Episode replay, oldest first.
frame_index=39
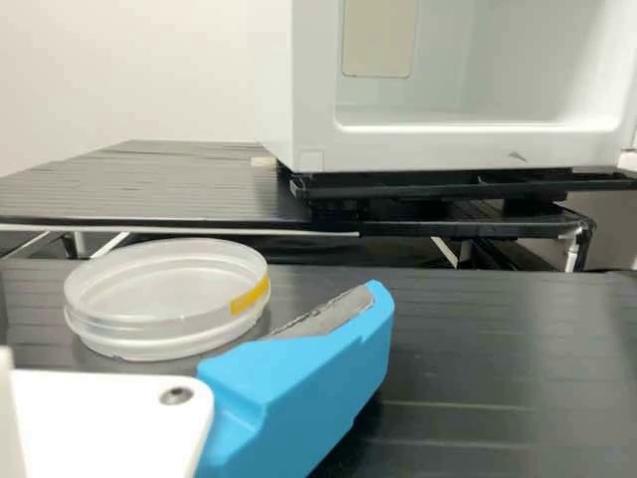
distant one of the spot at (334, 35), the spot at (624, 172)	the spot at (624, 172)
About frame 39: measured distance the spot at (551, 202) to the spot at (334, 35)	243 mm
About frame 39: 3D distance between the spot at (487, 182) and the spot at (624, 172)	142 mm
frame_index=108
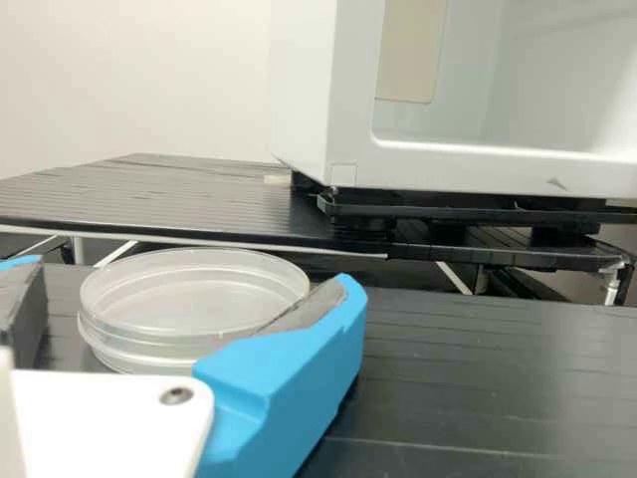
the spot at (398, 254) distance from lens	326 mm
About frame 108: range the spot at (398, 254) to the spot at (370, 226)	29 mm
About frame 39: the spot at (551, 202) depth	404 mm
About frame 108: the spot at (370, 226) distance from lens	333 mm
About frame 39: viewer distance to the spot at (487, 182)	376 mm
